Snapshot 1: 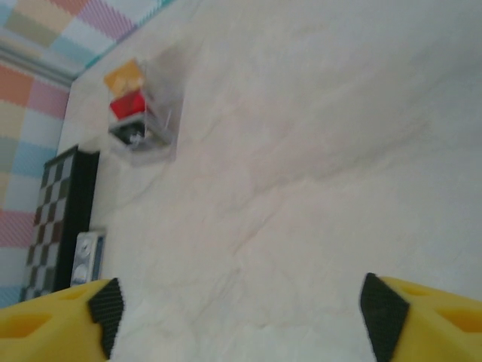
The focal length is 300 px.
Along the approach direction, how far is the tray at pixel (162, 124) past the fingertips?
About 0.328 m.
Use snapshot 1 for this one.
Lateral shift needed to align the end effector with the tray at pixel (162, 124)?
Estimate: 0.106 m to the left.
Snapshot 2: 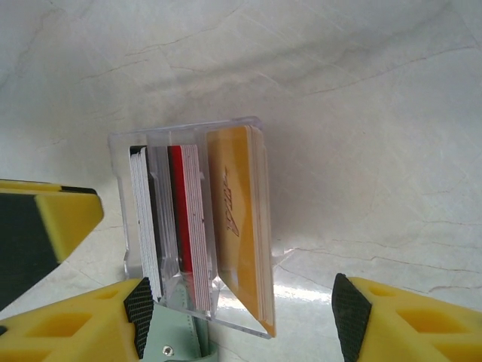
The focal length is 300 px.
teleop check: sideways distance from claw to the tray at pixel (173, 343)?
About 0.051 m to the left, I think.
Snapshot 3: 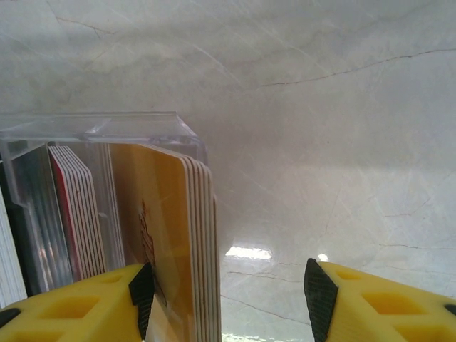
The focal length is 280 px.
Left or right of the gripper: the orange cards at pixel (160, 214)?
Going by the photo, left.
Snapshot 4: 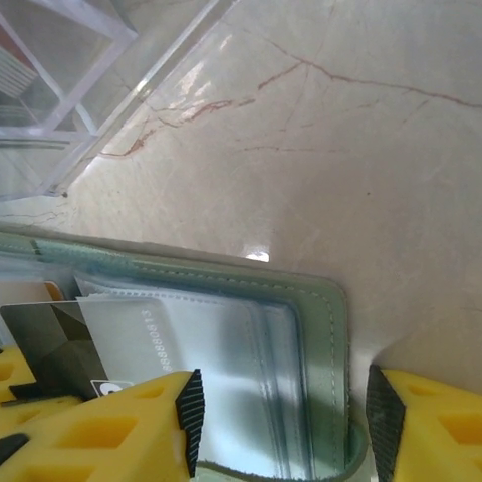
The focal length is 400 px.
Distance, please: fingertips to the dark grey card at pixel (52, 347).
About 0.075 m.
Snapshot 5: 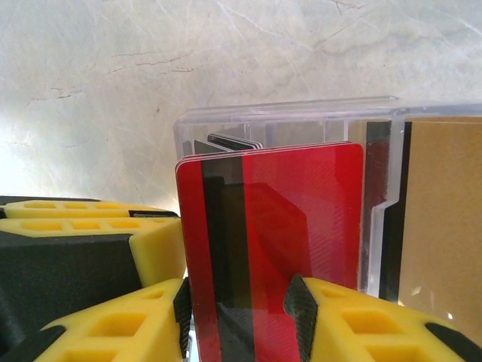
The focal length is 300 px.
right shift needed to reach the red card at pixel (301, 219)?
yes
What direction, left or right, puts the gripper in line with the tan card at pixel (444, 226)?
Easy: right.
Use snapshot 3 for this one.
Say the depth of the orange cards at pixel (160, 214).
It's roughly 0.079 m from the lens.
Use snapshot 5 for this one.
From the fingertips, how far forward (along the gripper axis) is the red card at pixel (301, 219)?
About 0.006 m along the axis.
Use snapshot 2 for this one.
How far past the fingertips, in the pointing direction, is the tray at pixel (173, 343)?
Roughly 0.079 m.
